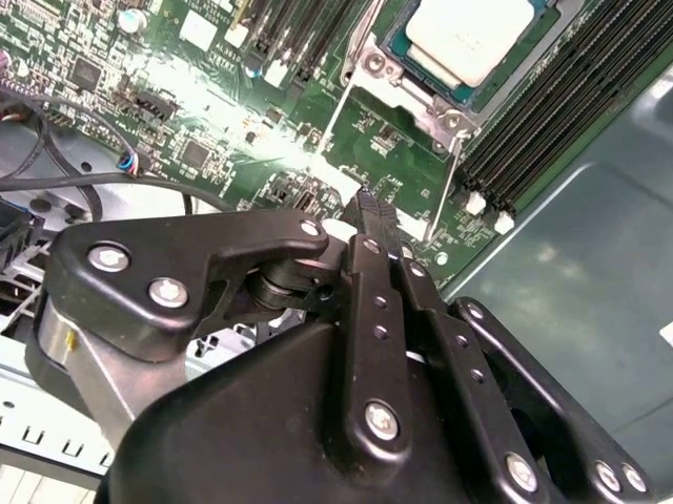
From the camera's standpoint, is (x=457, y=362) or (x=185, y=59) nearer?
(x=457, y=362)

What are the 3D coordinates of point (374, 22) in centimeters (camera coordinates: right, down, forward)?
(1.7, -9.8, 17.9)

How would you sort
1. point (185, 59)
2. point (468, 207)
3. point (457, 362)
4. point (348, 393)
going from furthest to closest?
point (468, 207) → point (185, 59) → point (457, 362) → point (348, 393)

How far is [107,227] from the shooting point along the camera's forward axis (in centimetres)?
7.6

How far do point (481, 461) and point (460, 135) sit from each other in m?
0.167

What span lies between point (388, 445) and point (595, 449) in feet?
0.180

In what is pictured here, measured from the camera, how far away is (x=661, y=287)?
0.485 feet

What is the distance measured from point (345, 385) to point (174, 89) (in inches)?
7.03

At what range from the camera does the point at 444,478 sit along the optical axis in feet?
0.219

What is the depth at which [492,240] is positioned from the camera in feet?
0.786

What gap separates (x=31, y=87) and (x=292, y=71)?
12.5cm

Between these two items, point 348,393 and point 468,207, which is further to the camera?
point 468,207

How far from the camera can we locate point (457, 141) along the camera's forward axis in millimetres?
196

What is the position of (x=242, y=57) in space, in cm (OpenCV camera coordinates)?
(-4.2, -8.7, 18.7)

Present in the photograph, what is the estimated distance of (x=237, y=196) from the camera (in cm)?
22.4

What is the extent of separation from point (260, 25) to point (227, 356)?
0.458 feet

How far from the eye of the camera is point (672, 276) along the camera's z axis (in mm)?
147

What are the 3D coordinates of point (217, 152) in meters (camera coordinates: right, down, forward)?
(-0.060, -0.049, 0.211)

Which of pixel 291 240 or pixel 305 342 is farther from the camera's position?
pixel 291 240

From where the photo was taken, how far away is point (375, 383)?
69 millimetres

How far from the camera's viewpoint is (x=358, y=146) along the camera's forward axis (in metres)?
0.210

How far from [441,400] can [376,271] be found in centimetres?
3.6

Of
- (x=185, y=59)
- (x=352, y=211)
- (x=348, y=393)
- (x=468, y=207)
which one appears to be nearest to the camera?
(x=348, y=393)
